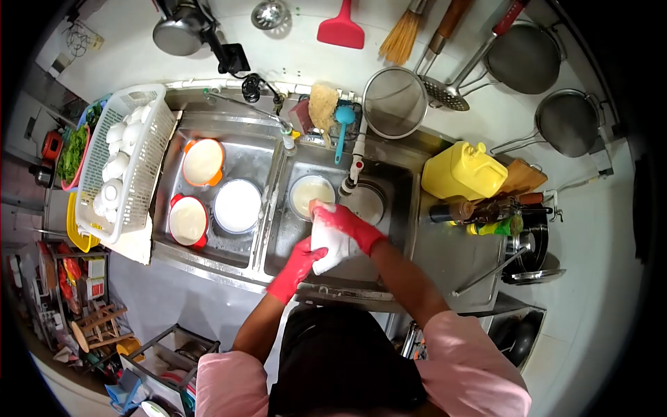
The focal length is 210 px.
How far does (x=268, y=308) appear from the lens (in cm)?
43.6

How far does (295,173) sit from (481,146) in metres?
0.709

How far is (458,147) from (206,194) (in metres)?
0.909

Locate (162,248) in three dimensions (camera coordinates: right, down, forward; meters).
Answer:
(-0.631, 0.148, 0.643)

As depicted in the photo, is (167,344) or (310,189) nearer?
(310,189)

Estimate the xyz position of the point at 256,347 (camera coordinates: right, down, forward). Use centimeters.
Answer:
(-14.8, 29.6, 37.7)

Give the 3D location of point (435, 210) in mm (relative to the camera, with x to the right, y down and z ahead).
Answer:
(413, 2, 722)

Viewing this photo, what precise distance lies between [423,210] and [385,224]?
217 mm

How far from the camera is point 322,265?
0.572 metres

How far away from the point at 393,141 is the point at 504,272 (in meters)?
0.898

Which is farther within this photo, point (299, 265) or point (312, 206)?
point (312, 206)

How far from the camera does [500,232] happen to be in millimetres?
525

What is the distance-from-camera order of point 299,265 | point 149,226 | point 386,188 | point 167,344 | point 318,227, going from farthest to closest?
point 167,344
point 386,188
point 149,226
point 318,227
point 299,265

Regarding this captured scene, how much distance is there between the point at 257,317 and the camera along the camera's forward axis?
42.0 cm

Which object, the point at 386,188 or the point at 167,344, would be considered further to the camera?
the point at 167,344

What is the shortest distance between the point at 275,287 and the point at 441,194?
0.621m

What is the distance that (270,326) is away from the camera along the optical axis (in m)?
0.421

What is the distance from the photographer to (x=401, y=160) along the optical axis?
2.482ft

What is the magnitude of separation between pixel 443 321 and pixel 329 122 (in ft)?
1.832

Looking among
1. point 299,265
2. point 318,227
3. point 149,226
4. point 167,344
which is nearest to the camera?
point 299,265

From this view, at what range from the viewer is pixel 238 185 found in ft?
3.874

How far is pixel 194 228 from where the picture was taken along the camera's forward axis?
787 mm

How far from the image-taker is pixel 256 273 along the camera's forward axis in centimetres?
64.6
